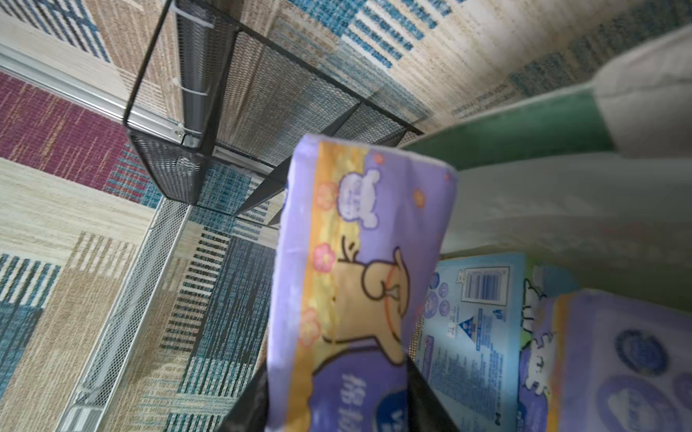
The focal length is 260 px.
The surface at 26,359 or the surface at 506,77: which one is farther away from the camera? The surface at 26,359.
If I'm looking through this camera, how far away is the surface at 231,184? Approximately 61.7 cm.
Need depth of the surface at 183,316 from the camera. Approximately 54.7 cm.
